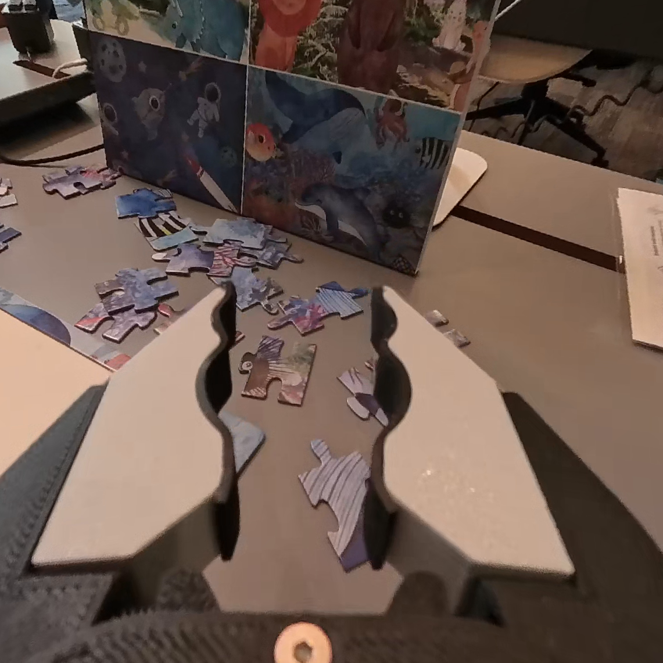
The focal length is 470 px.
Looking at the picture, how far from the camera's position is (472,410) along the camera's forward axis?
89mm

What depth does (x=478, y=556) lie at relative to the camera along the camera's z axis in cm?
6.4

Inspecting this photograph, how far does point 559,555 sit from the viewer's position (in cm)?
6.5

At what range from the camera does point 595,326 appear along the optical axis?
0.318m

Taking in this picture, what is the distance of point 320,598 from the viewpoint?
7.49 inches

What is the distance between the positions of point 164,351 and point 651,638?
91mm

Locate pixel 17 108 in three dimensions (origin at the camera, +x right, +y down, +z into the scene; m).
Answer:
(-0.301, -0.212, 0.429)

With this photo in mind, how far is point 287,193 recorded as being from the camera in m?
0.355

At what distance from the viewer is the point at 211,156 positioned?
1.205ft

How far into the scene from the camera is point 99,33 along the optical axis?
1.163ft

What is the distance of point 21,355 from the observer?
26.4 centimetres

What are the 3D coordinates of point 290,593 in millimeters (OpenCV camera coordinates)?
(-17, 107, 191)

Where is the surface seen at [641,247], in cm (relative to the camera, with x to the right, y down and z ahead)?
(24.5, -6.6, 38.8)

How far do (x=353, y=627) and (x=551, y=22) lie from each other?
323mm
